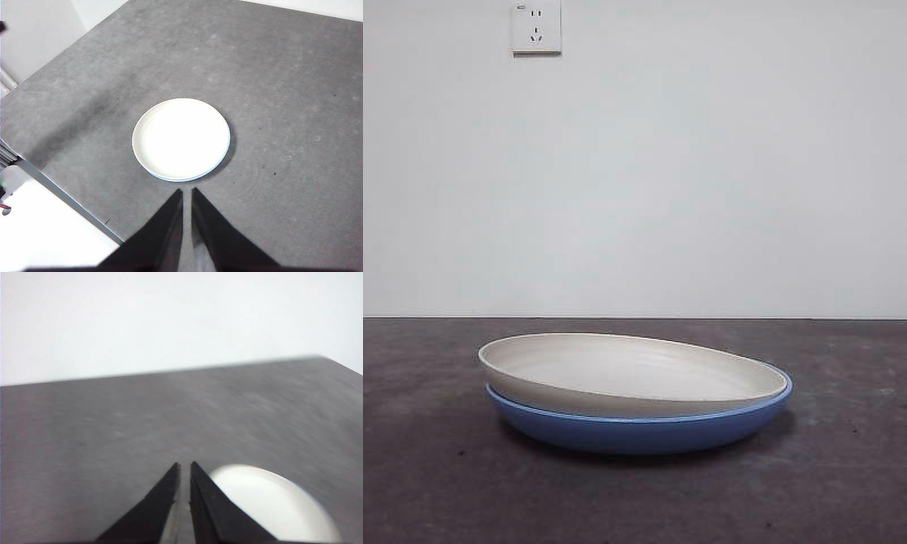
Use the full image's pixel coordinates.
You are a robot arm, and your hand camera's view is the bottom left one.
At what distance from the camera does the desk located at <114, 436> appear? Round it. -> About 22 in
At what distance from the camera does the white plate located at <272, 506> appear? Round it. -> About 17 in
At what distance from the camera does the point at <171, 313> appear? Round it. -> About 29 in
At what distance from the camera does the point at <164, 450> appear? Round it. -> About 21 in
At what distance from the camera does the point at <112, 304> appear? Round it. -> About 26 in
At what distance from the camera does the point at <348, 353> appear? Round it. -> About 49 in
